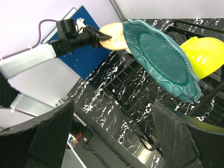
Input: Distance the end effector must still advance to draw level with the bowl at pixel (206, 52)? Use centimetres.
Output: 12 centimetres
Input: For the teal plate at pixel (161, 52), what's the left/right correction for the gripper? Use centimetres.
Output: Right: 9 centimetres
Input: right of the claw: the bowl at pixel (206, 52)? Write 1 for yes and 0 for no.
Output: 1
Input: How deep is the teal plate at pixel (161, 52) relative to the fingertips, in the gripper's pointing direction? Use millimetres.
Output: 132 millimetres
